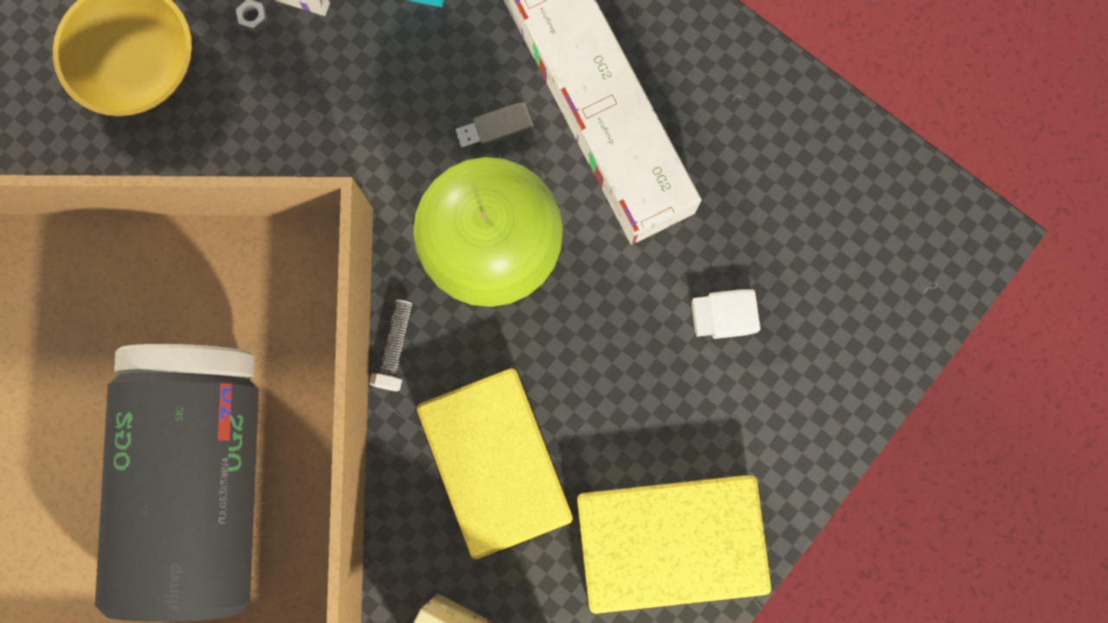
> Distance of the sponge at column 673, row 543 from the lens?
675 mm.
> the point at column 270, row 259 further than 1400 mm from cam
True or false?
False.
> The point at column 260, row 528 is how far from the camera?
706 mm.
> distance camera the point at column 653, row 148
700 mm.
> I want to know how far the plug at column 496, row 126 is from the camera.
734 mm.
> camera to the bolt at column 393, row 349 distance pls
711 mm.
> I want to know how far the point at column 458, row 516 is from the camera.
682 mm.
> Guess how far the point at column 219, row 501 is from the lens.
641 mm.
